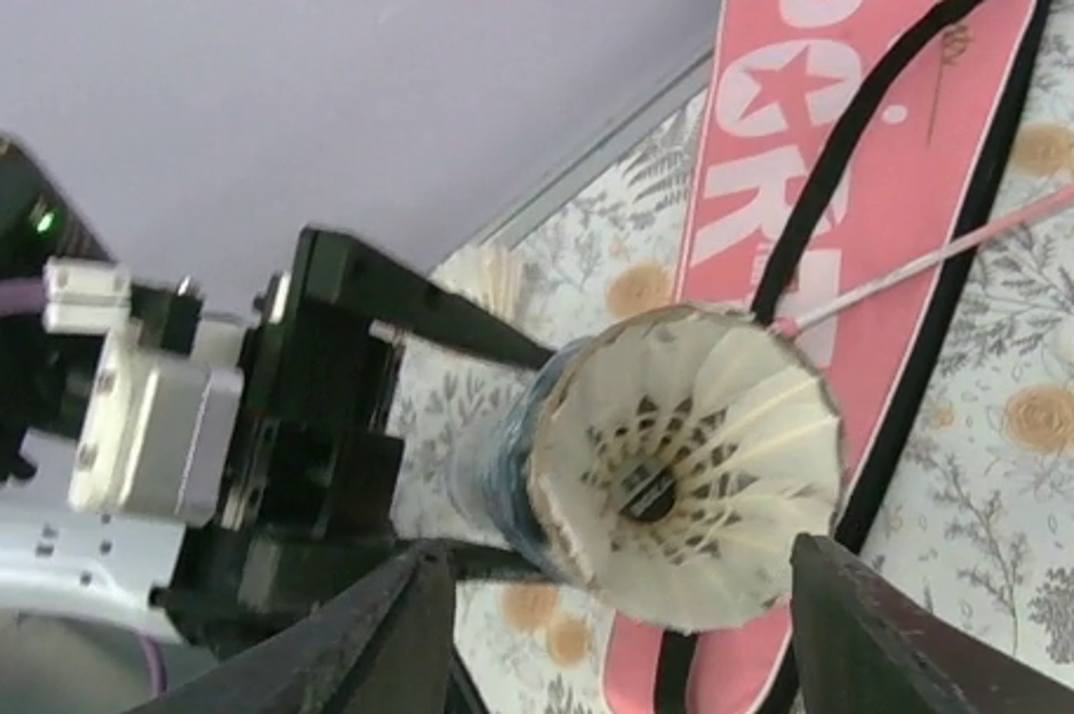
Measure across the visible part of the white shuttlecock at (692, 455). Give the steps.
True size ≈ 6.7 cm
Opposite edges: (599, 600), (772, 334)
Size in pixels = √((772 - 599)² + (600 - 334)²) = 317 px
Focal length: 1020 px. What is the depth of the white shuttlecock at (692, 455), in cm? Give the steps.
Depth = focal length × true size / size in pixels = 1020 × 6.7 / 317 = 21.6 cm
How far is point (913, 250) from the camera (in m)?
0.591
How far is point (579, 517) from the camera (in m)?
0.210
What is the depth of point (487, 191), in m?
0.850
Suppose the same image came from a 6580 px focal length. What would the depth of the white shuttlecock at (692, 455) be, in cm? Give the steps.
Depth = focal length × true size / size in pixels = 6580 × 6.7 / 317 = 139.1 cm
